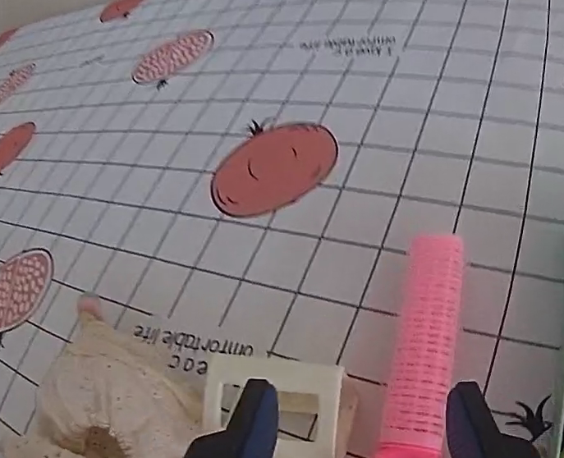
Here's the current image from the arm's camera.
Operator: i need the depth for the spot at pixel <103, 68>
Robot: Looks like 41.2 centimetres.
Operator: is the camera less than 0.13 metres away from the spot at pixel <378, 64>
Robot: No.
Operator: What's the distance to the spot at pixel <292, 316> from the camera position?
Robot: It's 20.6 centimetres away.
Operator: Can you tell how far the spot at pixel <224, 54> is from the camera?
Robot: About 34.8 centimetres from the camera.
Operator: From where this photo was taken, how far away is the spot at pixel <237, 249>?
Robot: Somewhere near 23.8 centimetres.
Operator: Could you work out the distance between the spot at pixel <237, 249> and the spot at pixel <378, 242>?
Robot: My estimate is 6.7 centimetres.
